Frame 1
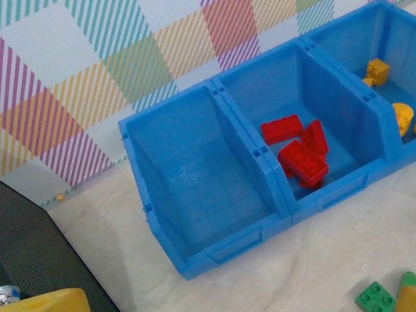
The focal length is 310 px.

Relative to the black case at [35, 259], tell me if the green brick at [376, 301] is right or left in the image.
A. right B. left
A.
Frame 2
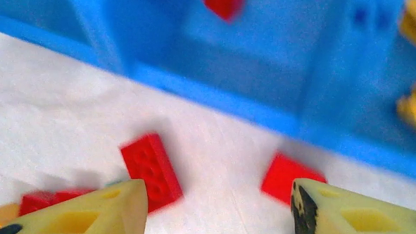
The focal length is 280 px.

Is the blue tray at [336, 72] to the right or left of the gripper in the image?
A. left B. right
B.
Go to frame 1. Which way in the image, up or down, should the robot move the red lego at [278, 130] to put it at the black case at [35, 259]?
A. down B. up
A.
